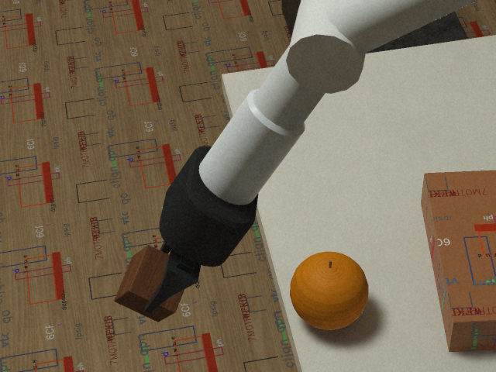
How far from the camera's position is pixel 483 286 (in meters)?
1.26

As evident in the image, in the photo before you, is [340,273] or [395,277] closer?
[340,273]

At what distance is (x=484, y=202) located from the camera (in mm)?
1346

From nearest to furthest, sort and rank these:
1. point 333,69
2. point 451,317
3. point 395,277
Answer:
point 333,69
point 451,317
point 395,277

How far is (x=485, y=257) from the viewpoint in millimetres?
1292

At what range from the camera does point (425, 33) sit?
2.14 m

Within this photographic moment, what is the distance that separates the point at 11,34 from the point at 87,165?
491 millimetres

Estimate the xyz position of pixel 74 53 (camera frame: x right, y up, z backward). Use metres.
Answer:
(-0.404, 0.307, -2.849)

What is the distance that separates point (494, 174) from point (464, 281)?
16.2cm

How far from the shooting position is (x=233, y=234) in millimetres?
910

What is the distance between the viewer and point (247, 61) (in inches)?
110.93

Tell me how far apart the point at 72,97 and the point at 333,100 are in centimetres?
130.8

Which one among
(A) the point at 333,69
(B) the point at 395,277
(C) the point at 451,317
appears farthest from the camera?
(B) the point at 395,277

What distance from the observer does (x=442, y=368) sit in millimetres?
1257

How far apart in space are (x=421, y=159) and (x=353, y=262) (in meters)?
0.24

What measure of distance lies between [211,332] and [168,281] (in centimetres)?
137.3

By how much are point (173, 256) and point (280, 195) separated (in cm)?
50.9

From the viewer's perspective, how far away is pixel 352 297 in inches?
49.12

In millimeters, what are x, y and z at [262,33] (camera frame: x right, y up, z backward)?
(34, 358, -2885)

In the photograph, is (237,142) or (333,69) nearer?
(333,69)

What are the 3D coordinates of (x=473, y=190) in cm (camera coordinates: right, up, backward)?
(24.9, -0.5, -135.9)

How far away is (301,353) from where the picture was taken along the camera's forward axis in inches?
50.14
